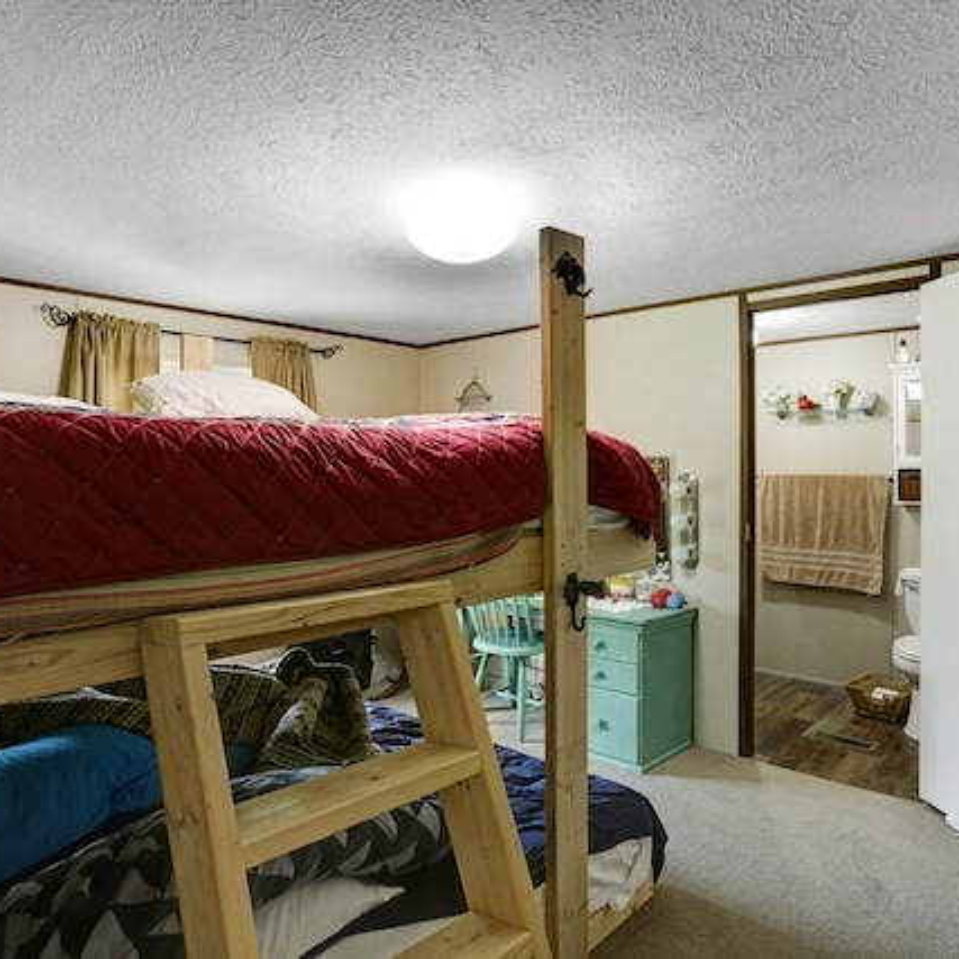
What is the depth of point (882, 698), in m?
3.965
